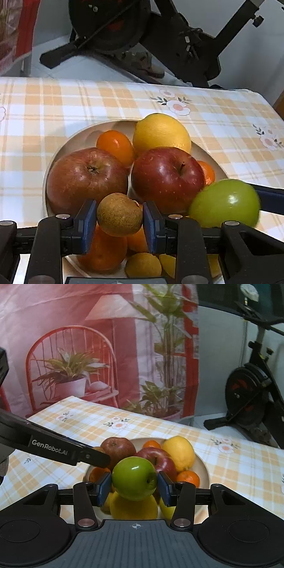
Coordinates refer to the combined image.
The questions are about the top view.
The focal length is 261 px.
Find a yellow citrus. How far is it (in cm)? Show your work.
Position in the image: (162, 134)
Edges: (133, 134), (188, 133)
Span in pixels = √((188 - 133)² + (134 - 133)²) = 55 px
Actual span ≈ 5.7 cm
Distance = focal length × actual span / span in pixels = 261 × 5.7 / 55 = 27.0 cm
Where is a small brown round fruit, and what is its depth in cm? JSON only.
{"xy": [119, 214], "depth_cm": 14.1}
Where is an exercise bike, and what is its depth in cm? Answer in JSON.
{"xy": [158, 12], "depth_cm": 109.2}
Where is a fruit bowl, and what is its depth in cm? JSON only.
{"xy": [74, 138], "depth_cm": 25.8}
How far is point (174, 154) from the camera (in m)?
0.218
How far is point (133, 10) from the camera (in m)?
1.088
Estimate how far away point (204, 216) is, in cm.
15.3
